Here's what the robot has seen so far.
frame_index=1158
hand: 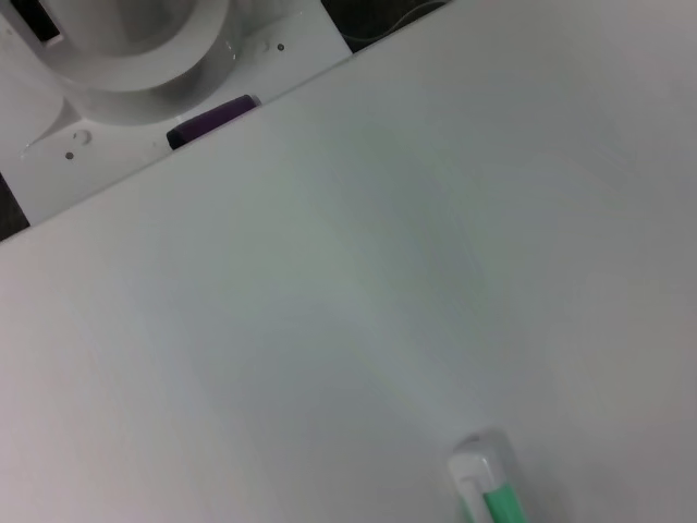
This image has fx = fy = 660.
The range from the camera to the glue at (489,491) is 19.1 cm.
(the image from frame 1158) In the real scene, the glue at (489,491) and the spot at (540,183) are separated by 9.8 cm, point to point.
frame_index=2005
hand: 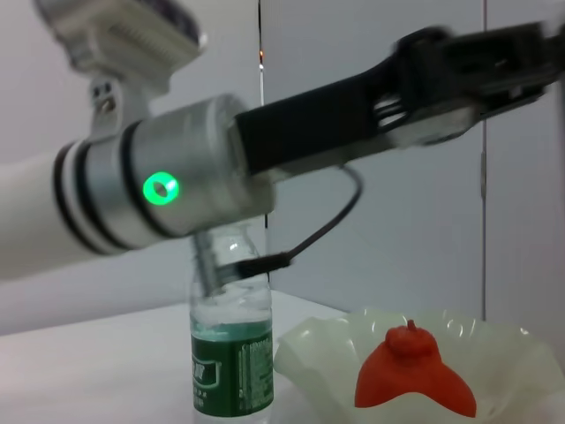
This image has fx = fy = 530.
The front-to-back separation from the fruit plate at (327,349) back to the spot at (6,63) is 19.7 cm.
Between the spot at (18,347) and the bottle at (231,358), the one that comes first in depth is the bottle at (231,358).
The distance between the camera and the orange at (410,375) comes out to 38.4 cm.
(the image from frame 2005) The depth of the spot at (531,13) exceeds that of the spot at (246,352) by 12.3 cm.
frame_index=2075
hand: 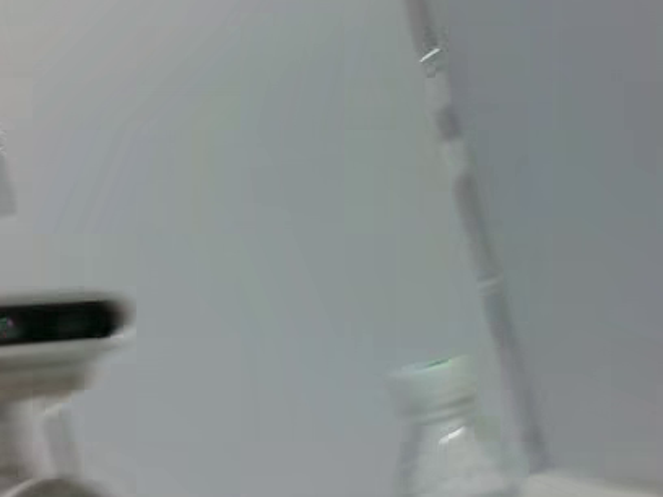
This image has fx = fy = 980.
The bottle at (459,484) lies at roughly 42.4 cm from the camera.
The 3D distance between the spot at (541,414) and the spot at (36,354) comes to 62.9 cm.
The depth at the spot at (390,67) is 90.1 cm.
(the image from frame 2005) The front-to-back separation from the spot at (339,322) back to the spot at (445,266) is 8.3 cm.
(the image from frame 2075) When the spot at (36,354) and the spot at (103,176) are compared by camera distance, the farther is the spot at (103,176).
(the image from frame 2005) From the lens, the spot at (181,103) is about 79.2 cm away.
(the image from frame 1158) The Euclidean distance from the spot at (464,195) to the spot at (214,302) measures 8.6 cm.
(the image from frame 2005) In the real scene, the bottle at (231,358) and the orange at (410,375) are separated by 12.9 cm, point to point.
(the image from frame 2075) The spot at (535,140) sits 80.7 cm from the camera.
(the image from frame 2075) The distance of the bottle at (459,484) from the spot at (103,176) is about 49.0 cm.
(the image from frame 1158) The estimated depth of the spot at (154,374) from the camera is 19.5 cm.
